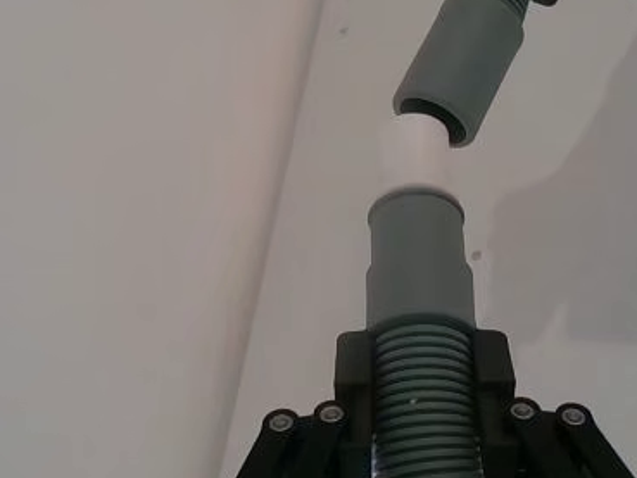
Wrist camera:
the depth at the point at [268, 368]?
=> About 35.5 cm
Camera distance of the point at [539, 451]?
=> About 12.3 cm
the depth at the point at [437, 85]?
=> About 17.8 cm
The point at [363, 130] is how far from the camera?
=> About 44.0 cm
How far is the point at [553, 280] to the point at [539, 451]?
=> About 17.4 cm
